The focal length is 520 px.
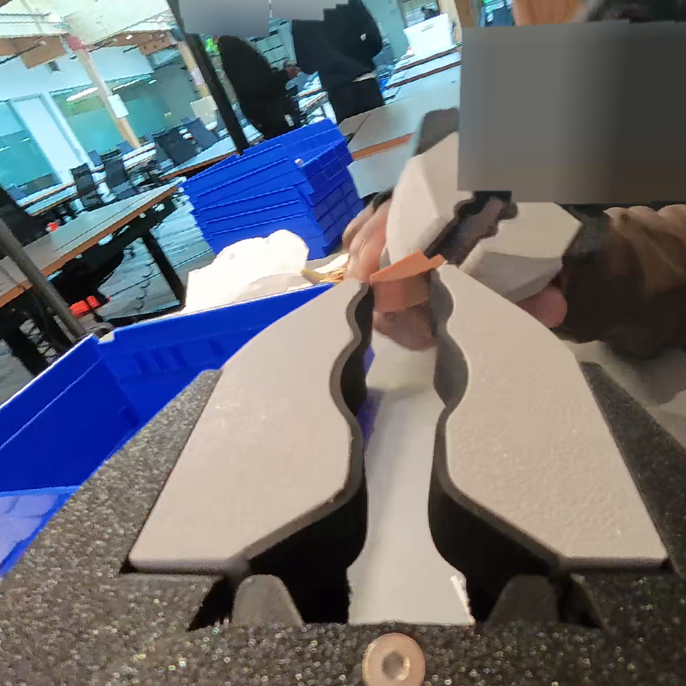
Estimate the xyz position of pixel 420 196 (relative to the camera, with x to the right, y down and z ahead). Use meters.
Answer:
(0.026, -0.048, 0.161)

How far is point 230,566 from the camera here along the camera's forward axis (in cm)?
6.6

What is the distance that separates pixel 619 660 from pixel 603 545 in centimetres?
1.6

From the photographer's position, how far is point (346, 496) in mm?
73

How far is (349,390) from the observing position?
10.1 cm

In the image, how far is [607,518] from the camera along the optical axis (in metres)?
0.07

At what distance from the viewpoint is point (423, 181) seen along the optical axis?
16.5cm

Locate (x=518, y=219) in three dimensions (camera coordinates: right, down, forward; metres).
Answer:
(0.063, -0.045, 0.175)

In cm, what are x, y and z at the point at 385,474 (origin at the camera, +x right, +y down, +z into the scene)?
(3.3, 9.2, 37.4)

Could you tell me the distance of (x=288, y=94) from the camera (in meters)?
2.58

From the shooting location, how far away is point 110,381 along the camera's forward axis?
565mm

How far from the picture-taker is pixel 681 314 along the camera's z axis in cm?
32.7

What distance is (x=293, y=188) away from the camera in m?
0.98
